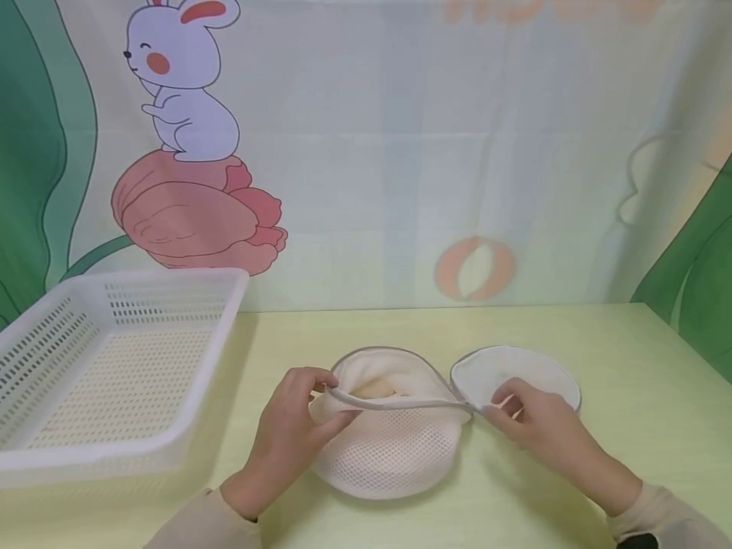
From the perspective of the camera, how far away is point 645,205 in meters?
0.588

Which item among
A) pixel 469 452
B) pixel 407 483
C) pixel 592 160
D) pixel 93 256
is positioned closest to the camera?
pixel 407 483

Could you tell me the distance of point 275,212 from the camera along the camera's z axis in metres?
0.603

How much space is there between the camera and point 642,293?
0.704 m

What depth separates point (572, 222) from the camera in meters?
0.614

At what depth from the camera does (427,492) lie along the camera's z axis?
416 mm

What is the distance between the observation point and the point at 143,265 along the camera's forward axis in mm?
658

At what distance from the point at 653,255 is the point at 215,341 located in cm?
71.4

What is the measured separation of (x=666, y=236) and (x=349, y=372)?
22.91 inches

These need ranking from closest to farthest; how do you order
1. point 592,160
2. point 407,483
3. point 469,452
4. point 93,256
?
point 407,483 → point 469,452 → point 592,160 → point 93,256

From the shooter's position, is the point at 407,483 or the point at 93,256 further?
the point at 93,256

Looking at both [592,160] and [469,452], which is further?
[592,160]

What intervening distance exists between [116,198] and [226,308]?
0.783ft

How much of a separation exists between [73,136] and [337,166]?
1.088ft

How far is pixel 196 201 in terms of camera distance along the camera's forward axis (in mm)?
595

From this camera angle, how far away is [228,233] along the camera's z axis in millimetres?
629

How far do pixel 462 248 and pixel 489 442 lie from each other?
33.2 cm

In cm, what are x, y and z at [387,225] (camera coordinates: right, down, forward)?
(3.5, -8.5, 61.9)

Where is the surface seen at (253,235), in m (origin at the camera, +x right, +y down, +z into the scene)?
(-0.171, -0.067, 0.629)

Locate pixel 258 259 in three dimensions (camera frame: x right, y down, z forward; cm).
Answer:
(-17.0, -2.6, 65.4)

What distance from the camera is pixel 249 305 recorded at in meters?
0.717

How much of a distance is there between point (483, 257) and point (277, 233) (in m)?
0.340
